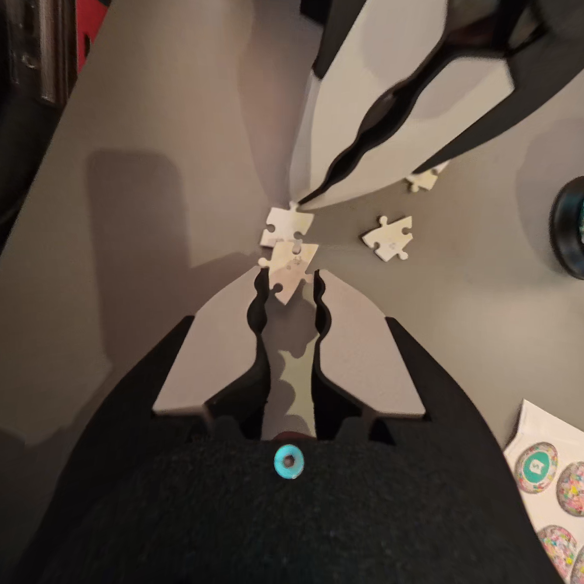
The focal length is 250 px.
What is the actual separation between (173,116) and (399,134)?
13.0 cm

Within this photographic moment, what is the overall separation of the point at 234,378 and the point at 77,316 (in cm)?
12.6

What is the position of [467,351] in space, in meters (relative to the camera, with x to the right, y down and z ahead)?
(0.138, 0.047, 0.193)

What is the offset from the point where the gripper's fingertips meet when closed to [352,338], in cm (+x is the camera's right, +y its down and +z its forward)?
(2.1, 2.6, -6.0)

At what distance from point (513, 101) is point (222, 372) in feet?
0.47

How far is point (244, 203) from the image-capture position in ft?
0.51

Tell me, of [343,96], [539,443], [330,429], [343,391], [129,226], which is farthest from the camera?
[539,443]

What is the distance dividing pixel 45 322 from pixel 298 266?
14.3 cm

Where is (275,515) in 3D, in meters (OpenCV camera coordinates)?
(-0.003, 0.039, 0.042)

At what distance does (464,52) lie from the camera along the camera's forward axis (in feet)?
0.27

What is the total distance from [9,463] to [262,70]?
10.67 inches

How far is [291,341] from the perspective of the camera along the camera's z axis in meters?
0.16

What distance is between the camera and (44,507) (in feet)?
0.45

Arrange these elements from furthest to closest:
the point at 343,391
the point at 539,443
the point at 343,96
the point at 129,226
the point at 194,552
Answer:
the point at 539,443
the point at 129,226
the point at 343,96
the point at 343,391
the point at 194,552

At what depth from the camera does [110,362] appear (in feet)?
0.47

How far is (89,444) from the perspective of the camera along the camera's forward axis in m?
0.06

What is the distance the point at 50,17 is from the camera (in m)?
0.13

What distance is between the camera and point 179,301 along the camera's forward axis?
0.15 metres

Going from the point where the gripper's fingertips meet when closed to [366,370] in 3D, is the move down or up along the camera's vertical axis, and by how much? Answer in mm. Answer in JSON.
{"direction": "down", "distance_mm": 34}

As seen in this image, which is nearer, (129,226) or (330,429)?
(129,226)

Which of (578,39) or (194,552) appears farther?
(578,39)

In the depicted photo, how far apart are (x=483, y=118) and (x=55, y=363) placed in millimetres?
236

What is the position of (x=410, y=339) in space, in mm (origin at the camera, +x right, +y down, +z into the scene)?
(41, 16, 84)

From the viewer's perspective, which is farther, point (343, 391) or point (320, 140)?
point (320, 140)

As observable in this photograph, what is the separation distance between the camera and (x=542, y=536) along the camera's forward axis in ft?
0.69

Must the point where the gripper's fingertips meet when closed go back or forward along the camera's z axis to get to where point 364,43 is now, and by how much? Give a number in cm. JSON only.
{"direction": "back", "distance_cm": 6.4}

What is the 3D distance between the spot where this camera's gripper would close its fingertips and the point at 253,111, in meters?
0.11
